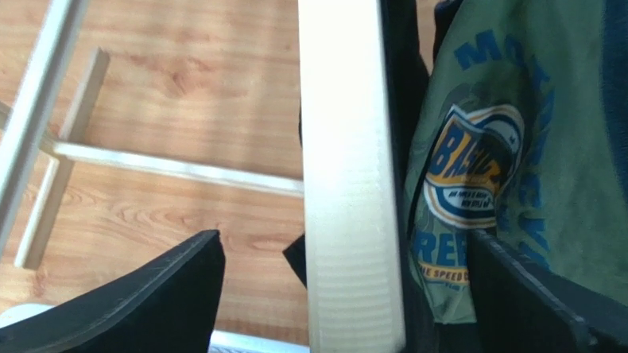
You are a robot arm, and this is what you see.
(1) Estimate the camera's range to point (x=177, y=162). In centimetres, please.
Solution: It's about 60.8 centimetres away.
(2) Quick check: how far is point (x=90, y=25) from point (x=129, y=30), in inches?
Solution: They're about 2.1 inches apart.
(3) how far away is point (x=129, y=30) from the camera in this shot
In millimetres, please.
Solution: Estimated at 672 millimetres.
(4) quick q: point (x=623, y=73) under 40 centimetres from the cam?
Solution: yep
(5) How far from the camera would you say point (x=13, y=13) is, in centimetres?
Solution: Close to 69.3 centimetres.
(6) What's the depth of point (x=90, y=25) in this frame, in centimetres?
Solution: Depth: 67.9 centimetres.
